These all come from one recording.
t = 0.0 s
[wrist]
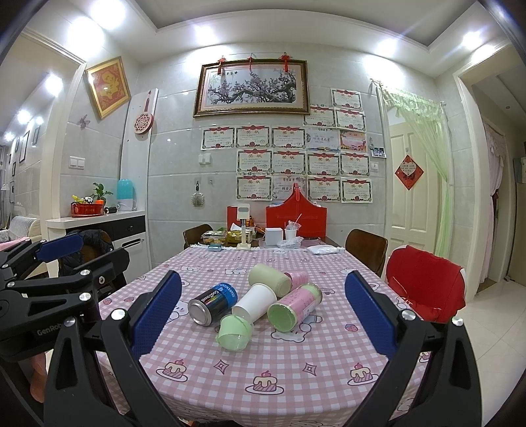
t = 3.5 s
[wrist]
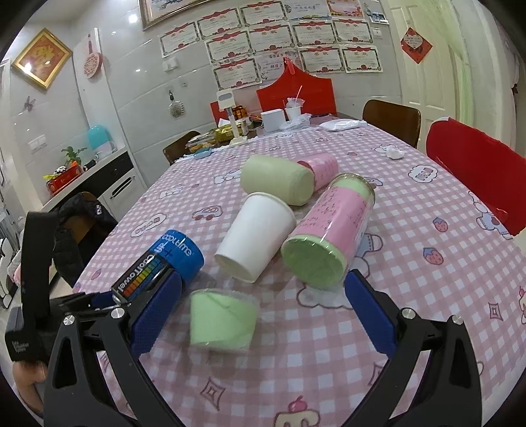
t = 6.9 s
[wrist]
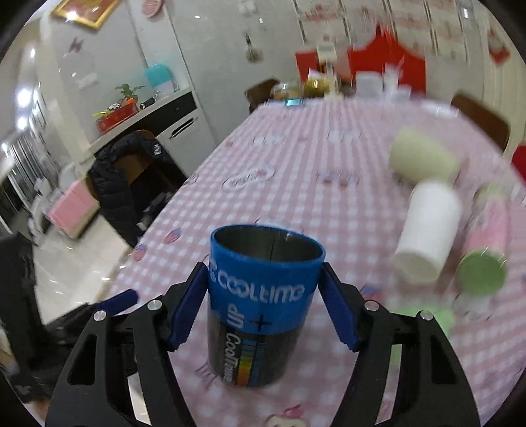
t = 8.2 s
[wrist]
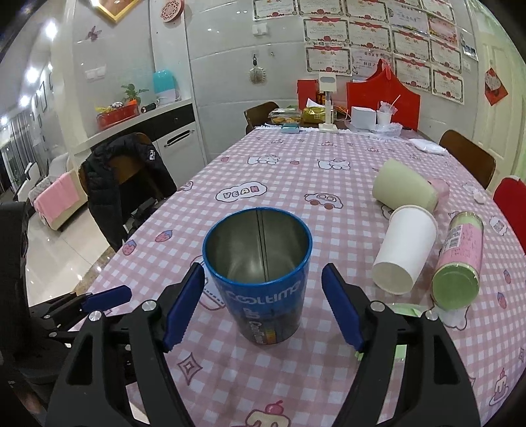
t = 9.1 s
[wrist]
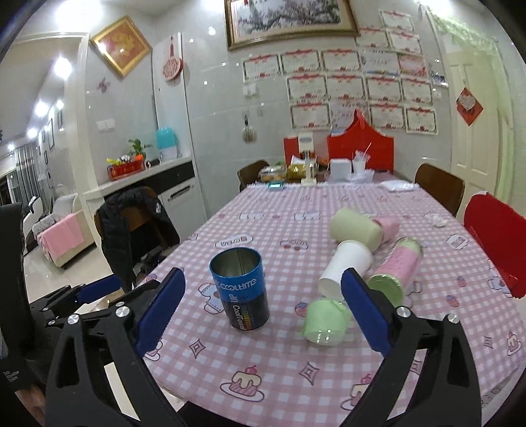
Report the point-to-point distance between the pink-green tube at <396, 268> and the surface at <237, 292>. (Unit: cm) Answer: 22.4 cm.
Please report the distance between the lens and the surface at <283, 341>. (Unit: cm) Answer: 23.8 cm.
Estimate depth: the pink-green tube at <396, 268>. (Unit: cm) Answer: 24.0 cm.
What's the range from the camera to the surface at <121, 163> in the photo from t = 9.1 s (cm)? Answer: 103.8 cm.
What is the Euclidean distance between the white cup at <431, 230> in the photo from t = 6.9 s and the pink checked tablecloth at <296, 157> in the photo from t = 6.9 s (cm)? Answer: 27.8 cm.
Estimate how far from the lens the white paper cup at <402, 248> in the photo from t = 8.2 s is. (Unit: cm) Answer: 16.6 cm.
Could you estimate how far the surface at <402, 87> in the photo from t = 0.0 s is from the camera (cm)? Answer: 138.3 cm.
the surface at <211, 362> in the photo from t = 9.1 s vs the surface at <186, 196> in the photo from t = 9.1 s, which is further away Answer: The surface at <186, 196> in the photo from t = 9.1 s.
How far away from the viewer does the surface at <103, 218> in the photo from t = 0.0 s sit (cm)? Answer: 106.7 cm.
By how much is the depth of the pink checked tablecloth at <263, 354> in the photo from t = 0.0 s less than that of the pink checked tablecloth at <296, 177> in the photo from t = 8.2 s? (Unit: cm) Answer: 11.5 cm.
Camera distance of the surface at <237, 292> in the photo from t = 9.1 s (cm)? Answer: 22.3 cm.
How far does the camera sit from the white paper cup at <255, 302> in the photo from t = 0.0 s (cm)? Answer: 39.9 cm.
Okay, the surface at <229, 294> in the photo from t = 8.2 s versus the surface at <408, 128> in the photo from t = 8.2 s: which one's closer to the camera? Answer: The surface at <229, 294> in the photo from t = 8.2 s.
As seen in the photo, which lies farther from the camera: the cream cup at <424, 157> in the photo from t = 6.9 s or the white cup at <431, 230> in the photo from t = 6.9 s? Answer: The cream cup.
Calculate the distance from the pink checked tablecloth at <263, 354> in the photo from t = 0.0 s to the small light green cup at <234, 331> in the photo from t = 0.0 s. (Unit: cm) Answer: 6.9 cm.
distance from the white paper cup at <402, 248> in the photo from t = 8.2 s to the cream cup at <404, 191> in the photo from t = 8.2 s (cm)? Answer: 12.8 cm.
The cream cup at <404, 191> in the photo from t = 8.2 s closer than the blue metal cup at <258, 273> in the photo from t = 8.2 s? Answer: No.
